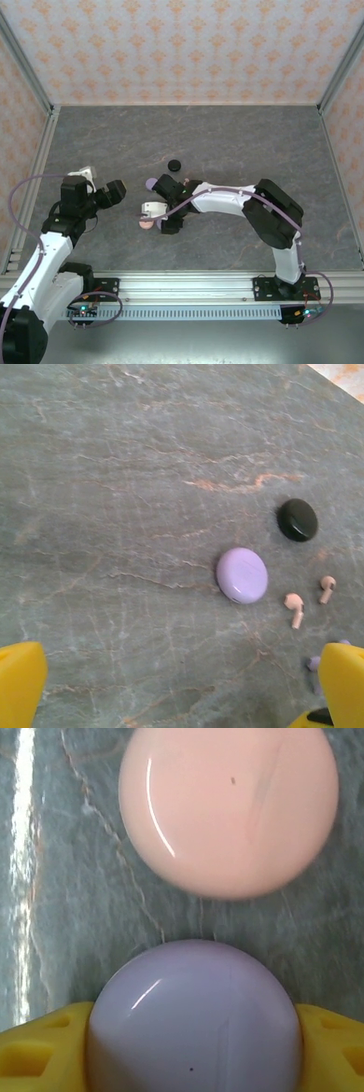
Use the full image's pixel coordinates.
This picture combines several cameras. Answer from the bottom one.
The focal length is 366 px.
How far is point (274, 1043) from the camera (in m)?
0.08
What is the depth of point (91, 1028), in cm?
7.9
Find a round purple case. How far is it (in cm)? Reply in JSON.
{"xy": [194, 1007], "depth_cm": 7.6}
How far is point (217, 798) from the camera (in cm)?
7.7
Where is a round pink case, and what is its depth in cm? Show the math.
Location: (229, 788)
Edges: (118, 788), (338, 788)
Size in the image = 338 - 118 = 220 px
True size ≈ 4.8 cm
Depth = focal length × true size / size in the image = 366 × 4.8 / 220 = 8.0 cm
